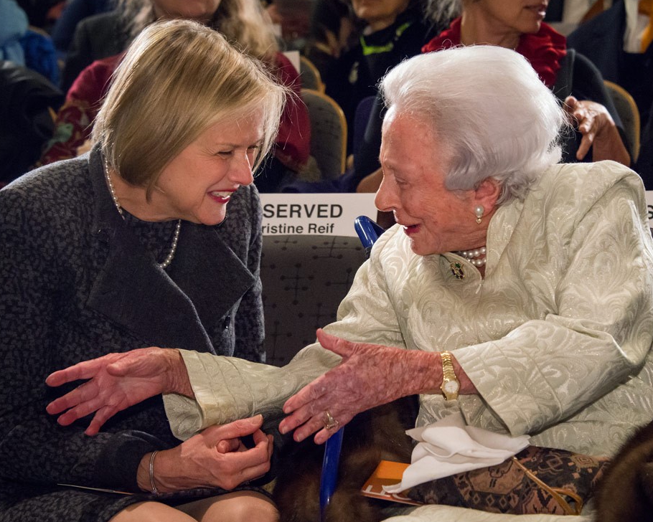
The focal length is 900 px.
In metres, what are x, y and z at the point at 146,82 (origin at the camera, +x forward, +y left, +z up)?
(1.62, 0.32, 0.32)

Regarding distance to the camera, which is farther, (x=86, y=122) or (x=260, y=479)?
(x=86, y=122)

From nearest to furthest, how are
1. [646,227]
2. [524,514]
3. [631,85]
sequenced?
[524,514] < [646,227] < [631,85]

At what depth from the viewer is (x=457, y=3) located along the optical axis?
298cm

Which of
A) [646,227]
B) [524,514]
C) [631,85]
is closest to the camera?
[524,514]

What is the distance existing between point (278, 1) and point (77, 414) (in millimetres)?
2809

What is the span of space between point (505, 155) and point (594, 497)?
2.15ft

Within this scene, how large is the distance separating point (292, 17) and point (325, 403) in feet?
9.12

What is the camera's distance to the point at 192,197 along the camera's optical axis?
1.67 meters

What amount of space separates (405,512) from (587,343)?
0.42m

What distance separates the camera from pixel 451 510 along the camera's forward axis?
143 centimetres

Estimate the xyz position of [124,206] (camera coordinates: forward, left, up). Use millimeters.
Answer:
(1712, 384, 104)

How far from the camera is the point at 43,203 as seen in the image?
5.24ft

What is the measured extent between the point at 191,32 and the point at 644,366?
1.03m

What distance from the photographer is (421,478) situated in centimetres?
146

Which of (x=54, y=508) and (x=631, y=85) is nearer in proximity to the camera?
(x=54, y=508)

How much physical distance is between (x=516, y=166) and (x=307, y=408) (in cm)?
59

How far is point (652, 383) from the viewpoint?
160cm

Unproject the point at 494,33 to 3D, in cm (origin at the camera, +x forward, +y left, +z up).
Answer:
(275, -51, 70)

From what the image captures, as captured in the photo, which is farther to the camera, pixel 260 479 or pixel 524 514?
pixel 260 479

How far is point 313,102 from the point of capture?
313 centimetres

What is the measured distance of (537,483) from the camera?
4.54 feet

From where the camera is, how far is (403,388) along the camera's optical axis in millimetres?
1458
